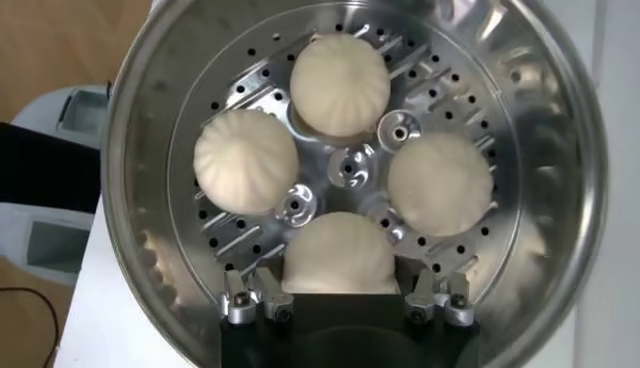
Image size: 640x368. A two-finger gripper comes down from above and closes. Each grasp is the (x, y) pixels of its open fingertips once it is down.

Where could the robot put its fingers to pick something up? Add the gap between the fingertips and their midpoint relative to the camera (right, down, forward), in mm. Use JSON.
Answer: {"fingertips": [[204, 206], [293, 123]], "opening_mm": 90, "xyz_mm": [-55, -17, 246]}

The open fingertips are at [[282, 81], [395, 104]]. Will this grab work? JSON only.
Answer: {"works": true}

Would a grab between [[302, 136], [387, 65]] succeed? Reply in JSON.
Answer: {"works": true}

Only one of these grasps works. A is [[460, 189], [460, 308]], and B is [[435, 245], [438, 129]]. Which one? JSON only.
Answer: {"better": "B", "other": "finger_hits_object"}

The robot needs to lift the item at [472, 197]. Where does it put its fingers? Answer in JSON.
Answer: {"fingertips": [[415, 130], [456, 241]]}

